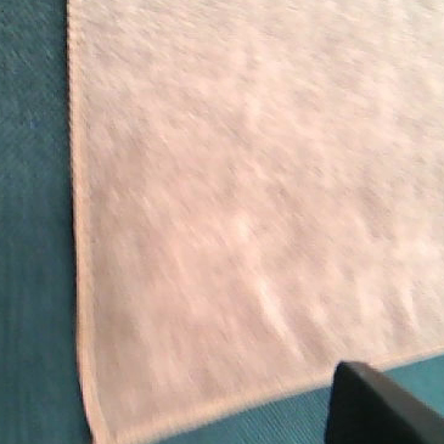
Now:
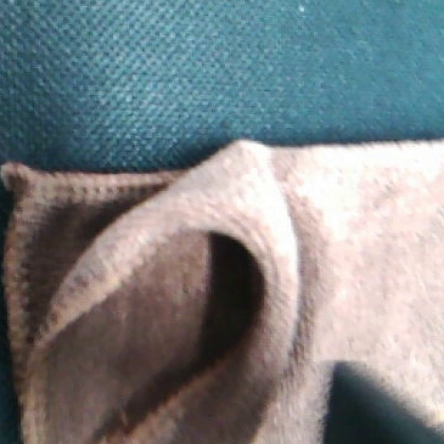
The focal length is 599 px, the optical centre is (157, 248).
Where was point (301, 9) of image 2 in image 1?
out of view
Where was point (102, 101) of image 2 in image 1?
out of view
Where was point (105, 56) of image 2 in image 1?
out of view
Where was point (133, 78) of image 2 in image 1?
out of view
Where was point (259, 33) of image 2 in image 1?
out of view
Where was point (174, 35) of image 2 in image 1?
out of view
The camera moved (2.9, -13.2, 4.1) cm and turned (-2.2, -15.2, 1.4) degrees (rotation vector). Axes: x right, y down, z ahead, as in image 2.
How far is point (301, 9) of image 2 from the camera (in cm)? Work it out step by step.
Match in image 1: out of view, so can't triangulate
Depth by eye ≈ 14.1 cm
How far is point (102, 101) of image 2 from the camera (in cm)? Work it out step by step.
Match in image 1: out of view, so can't triangulate
Depth by eye ≈ 12.3 cm
